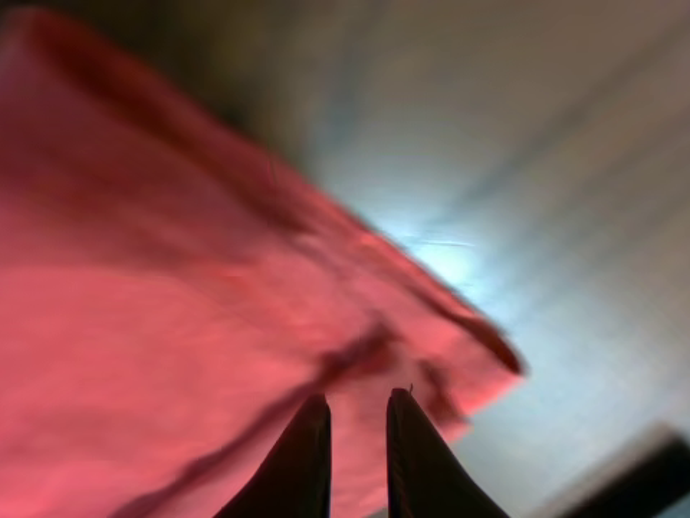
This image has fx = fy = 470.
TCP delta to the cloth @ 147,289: 5.7 cm to the left / 1.0 cm up / 3.9 cm forward.
